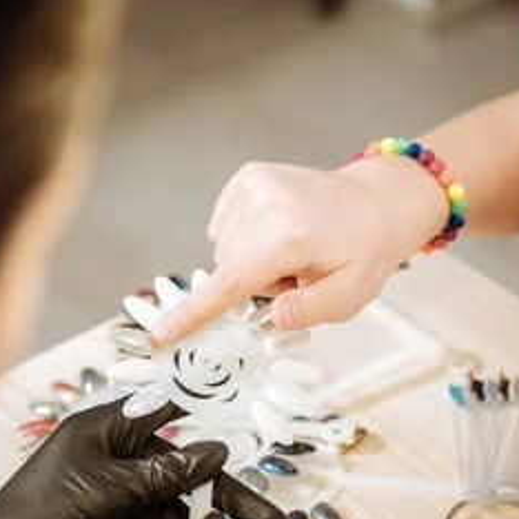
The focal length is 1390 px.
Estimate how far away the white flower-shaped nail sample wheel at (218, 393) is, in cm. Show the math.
Opposite edges: (123, 299), (356, 437)
Actual size ≈ 17.6 cm
Size in pixels = sqrt((356 - 123)^2 + (437 - 299)^2) = 271 px
Distance from the camera = focal length * actual size / size in pixels = 1390 * 17.6 / 271 = 90.3 cm
